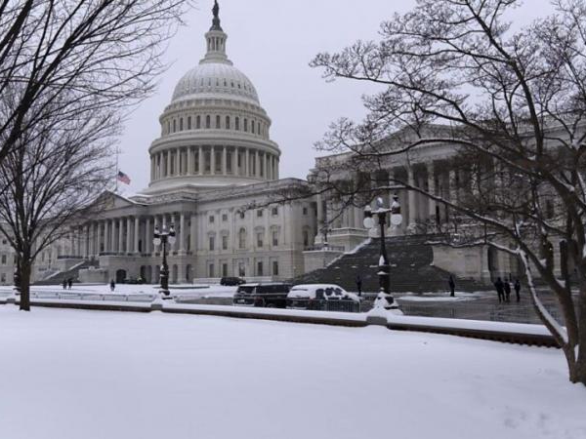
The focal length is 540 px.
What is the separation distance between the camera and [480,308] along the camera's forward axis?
25.0 meters

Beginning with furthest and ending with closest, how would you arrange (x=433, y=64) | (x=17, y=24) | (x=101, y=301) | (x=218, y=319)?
(x=101, y=301) > (x=218, y=319) > (x=433, y=64) > (x=17, y=24)

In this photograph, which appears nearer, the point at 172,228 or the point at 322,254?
the point at 172,228

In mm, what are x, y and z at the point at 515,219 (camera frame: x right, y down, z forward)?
(4483, -10, 10850)

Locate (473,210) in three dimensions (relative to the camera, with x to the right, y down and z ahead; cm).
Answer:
(397, -20, 1187)

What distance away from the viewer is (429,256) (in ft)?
162

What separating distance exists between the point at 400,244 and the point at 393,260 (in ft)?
14.3

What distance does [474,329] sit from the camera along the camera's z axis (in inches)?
603

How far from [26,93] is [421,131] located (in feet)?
26.1

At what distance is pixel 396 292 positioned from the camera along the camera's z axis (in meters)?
42.2

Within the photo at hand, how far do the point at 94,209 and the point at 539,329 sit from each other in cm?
3009

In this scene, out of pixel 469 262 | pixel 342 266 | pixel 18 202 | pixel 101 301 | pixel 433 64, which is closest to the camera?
pixel 433 64

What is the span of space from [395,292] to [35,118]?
1370 inches

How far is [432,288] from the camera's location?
4180 cm

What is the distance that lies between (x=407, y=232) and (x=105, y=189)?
36693 millimetres

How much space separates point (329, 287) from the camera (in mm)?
26603

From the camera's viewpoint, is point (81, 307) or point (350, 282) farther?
point (350, 282)

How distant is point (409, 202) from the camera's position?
2590 inches

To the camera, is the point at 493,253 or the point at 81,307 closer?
the point at 81,307

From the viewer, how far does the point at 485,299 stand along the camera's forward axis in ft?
107

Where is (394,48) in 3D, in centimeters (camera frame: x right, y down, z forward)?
(196, -331, 1045)

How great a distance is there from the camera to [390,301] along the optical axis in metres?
19.4

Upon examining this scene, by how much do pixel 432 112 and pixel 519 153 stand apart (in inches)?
83.2
